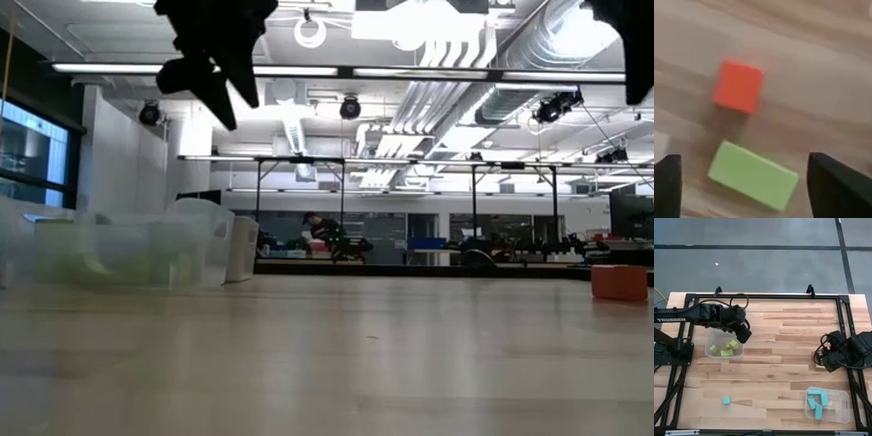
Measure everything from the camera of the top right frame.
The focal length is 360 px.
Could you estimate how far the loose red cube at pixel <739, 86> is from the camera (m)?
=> I'd say 0.247m.
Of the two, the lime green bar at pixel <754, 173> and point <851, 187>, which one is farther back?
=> I think the lime green bar at pixel <754, 173>.
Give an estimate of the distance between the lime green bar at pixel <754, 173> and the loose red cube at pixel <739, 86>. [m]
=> Estimated: 0.064m.
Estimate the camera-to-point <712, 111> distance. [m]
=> Looks like 0.276m.
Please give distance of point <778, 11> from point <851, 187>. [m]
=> Estimated: 0.216m.
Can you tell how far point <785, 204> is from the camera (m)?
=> The depth is 0.264m.
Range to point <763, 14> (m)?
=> Its depth is about 0.279m.
